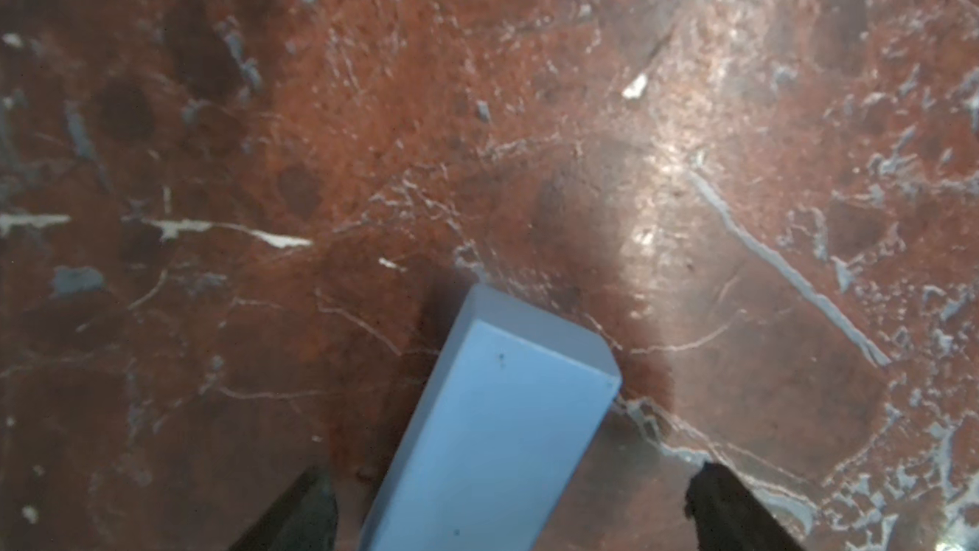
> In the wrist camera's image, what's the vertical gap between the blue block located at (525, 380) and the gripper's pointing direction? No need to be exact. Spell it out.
Three centimetres up.
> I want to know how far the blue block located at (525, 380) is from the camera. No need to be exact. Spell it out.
Eight centimetres.
